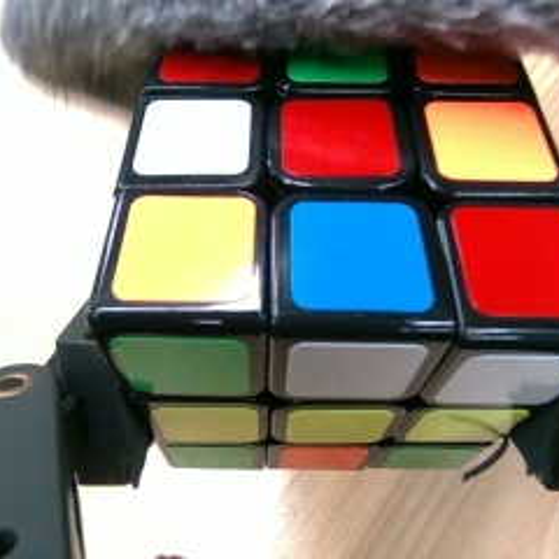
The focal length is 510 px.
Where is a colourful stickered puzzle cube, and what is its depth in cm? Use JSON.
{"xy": [357, 303], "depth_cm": 6.3}
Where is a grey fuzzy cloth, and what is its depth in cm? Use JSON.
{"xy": [68, 33], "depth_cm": 10.4}
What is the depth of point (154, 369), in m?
0.07
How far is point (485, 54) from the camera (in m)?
0.09
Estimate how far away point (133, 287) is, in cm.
6.3
